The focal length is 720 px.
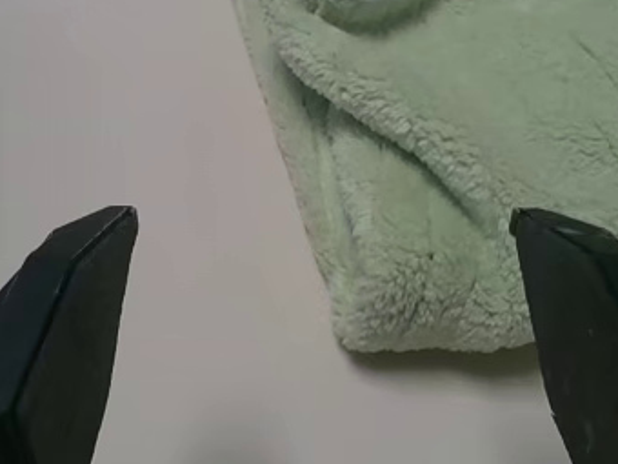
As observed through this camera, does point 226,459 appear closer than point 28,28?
Yes

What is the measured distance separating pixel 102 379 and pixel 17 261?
93mm

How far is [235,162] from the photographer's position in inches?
8.40

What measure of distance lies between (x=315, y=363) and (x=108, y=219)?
0.09 m

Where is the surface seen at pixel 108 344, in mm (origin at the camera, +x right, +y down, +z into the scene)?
(-30, 17, 106)

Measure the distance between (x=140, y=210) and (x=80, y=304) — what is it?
106 mm

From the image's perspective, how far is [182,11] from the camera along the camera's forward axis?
0.818 feet

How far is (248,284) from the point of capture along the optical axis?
190mm

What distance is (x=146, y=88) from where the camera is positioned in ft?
0.74

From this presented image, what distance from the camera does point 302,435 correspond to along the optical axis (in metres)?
0.17

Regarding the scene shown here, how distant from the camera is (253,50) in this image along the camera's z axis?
0.772 feet

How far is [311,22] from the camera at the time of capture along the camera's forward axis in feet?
0.49

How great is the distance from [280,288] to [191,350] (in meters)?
0.03

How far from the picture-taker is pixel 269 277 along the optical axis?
193 mm

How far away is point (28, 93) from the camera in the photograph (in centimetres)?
21.6

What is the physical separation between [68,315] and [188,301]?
9.5 centimetres

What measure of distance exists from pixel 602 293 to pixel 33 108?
0.582 ft

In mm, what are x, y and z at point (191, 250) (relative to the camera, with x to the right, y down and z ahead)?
(-32, 5, 194)

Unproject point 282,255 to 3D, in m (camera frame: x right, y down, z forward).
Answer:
(-0.007, 0.006, 0.197)
